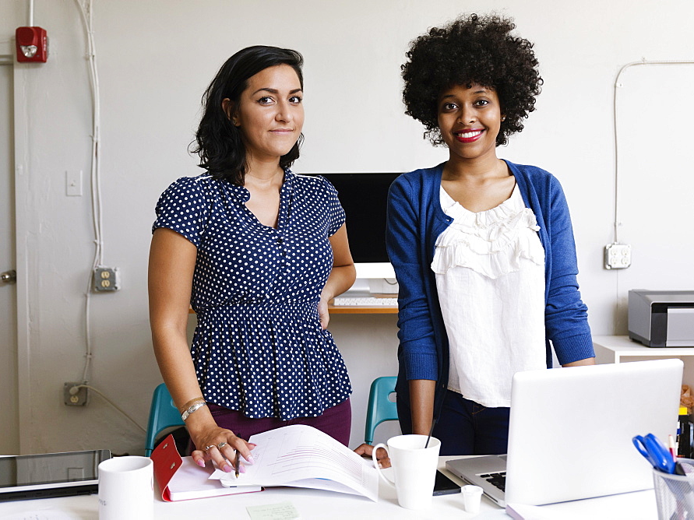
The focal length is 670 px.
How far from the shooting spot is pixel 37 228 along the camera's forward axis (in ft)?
9.62

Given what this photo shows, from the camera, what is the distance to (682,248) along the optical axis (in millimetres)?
2905

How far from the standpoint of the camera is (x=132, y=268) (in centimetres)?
292

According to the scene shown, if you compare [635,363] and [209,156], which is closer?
[635,363]

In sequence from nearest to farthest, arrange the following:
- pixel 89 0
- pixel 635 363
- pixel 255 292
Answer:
pixel 635 363, pixel 255 292, pixel 89 0

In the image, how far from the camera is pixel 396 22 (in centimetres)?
287

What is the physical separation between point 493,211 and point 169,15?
2094 mm

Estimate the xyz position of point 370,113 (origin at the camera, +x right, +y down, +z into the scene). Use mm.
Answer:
(101, -633, 2885)

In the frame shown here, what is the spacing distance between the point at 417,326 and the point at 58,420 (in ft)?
7.39

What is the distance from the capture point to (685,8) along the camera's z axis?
2.85 meters

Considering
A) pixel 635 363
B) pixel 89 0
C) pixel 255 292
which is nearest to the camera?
pixel 635 363

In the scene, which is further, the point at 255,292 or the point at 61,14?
the point at 61,14

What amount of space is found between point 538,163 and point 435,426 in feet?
6.03

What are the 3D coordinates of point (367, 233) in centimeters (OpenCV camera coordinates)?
(8, -11, 273)

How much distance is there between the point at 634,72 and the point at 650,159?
38cm

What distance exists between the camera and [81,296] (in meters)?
2.94

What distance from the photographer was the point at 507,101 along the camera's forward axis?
142 centimetres

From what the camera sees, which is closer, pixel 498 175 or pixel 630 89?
pixel 498 175

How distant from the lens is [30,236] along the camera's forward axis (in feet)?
9.63

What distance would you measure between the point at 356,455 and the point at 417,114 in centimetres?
75

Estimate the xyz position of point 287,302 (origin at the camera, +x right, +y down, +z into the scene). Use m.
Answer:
(-0.12, 0.09, 1.34)

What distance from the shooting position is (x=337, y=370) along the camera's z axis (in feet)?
4.54

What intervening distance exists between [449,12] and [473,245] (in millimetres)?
1895
